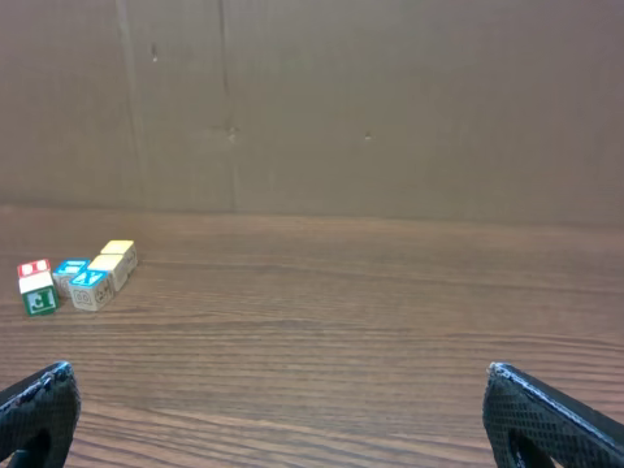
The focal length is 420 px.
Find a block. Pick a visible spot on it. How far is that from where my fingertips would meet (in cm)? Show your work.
Where the fingertips would meet: pixel (277, 387), depth ~ 9.5 cm
Block: pixel (90, 286), depth ~ 42.0 cm
Forward = object depth - fingertip depth = 42.0 - 9.5 = 32.5 cm
Right of the fingertips ~ -18.8 cm
Down from the fingertips ~ 1.9 cm
Straight-line distance = sqrt(forward**2 + right**2 + down**2) = sqrt(32.5**2 + (-18.8)**2 + 1.9**2) = 37.6 cm
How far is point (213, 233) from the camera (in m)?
0.593
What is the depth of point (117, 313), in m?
0.427
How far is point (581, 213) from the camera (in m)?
0.578
